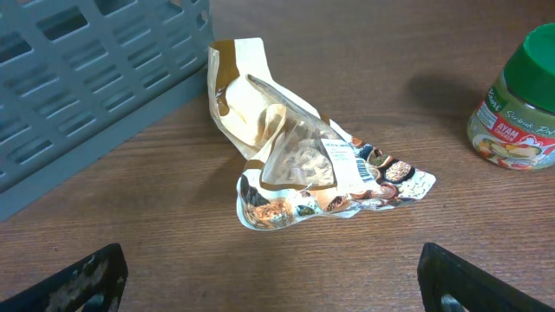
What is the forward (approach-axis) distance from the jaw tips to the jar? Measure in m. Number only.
0.113

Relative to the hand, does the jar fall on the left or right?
right

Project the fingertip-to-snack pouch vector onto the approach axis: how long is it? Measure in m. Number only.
0.082

